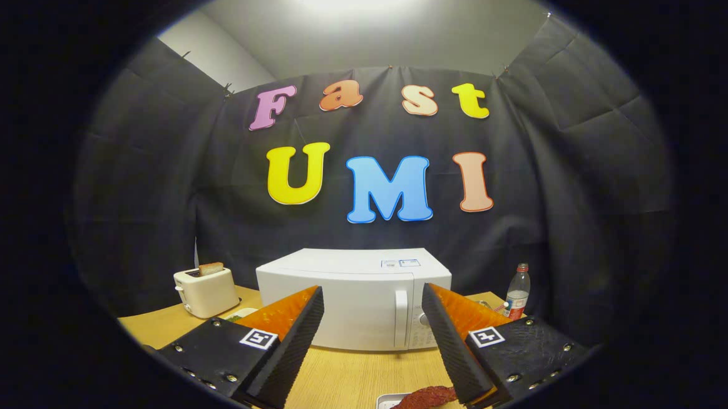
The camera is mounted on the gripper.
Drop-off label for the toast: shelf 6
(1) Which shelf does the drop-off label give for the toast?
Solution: The label gives shelf 6.
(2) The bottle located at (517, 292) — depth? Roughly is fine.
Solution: 344 millimeters
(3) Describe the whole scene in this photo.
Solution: A gripper with two dark jaws reaches over a light wooden table that holds a white microwave, a toaster with bread in it and a bottle. Behind the table hangs a black cloth with colorful letters spelling "Fast UMI". The view is a round, wide-angle one with dark edges.
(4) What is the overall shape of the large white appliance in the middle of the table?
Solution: A rectangular box
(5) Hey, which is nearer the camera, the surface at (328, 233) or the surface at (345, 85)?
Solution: The surface at (328, 233)
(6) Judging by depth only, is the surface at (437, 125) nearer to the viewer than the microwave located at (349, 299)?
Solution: No
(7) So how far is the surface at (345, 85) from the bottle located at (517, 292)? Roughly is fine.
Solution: 1260 millimeters
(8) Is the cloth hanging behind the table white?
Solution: No, the cloth is black.
